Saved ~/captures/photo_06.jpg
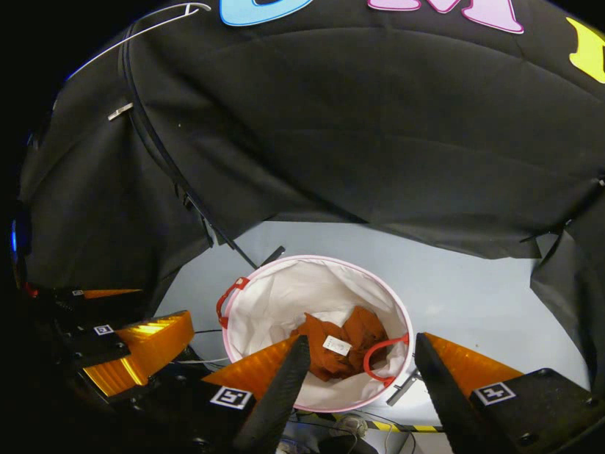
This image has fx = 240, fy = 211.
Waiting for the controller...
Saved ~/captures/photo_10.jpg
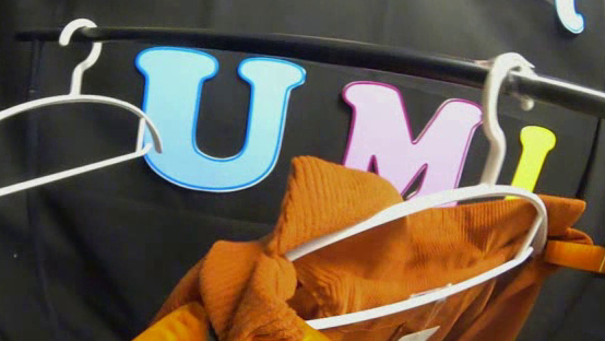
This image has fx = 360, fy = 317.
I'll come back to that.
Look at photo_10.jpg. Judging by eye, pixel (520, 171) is 30.7 inches from the camera.
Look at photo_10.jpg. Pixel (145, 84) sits 24.0 inches from the camera.
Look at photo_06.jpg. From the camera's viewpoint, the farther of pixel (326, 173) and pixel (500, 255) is pixel (500, 255).
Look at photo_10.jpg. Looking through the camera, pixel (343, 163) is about 27.9 inches away.
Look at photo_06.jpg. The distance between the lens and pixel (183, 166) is 35.1 inches.
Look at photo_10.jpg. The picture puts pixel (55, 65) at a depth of 21.9 inches.
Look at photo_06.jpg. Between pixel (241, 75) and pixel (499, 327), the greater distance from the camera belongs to pixel (499, 327).
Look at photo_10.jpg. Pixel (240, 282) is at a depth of 5.0 inches.
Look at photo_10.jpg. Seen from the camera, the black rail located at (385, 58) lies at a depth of 8.0 inches.
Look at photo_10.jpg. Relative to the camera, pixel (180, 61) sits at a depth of 24.0 inches.
